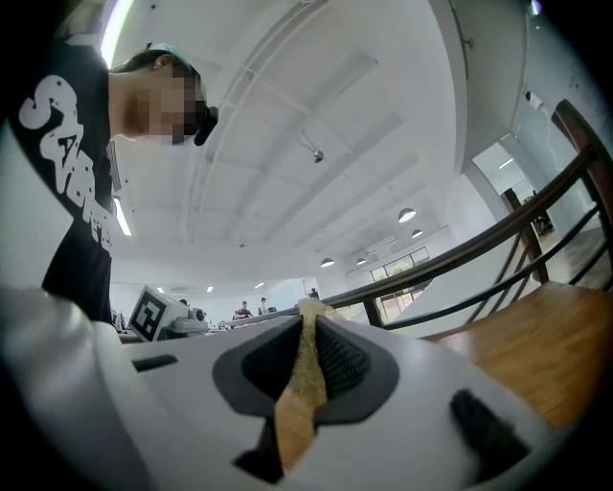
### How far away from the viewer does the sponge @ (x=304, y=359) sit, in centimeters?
Estimated at 9.6cm.

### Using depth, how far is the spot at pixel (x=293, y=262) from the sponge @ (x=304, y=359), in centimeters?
Straight line: 528.3cm.

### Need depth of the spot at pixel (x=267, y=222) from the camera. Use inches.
That's 166.1in.

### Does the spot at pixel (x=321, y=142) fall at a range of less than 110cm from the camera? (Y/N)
N

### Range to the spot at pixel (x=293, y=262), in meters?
5.305m.

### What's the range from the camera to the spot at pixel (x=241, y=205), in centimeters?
328.3cm, roughly.

